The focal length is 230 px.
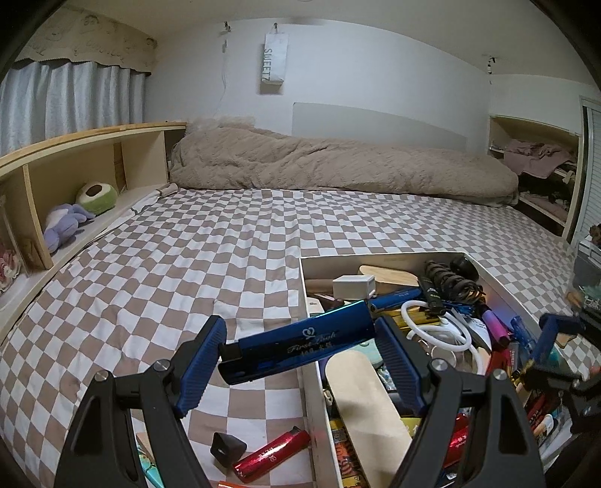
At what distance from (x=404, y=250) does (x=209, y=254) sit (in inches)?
17.79

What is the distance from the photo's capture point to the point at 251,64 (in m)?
0.90

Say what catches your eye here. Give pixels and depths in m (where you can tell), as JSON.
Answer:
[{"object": "container", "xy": [306, 300]}, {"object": "dark blue lighter", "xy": [299, 344], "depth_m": 0.105}, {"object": "checkered bed", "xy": [188, 270], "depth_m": 0.415}, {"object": "small black cap", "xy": [227, 449], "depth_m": 0.138}, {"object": "red lighter", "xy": [272, 454], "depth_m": 0.152}]

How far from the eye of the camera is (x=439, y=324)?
200mm

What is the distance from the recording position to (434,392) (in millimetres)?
60

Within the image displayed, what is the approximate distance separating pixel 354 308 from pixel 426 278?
0.20 metres

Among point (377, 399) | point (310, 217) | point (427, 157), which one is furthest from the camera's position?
point (427, 157)

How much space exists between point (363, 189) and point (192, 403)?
3.281ft

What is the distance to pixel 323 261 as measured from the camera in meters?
0.27

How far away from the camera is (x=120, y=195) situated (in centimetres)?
75.9

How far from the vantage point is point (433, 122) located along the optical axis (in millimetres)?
1065

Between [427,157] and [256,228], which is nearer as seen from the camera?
[256,228]

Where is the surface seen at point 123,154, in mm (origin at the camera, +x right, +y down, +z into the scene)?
(-819, -485, 771)

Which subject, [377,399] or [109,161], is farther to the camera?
[109,161]

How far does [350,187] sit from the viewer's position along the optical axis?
94.5 centimetres

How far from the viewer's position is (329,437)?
96 millimetres

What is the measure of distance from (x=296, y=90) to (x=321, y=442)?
133.6 cm

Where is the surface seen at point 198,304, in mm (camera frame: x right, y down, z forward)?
(-159, 75, 341)
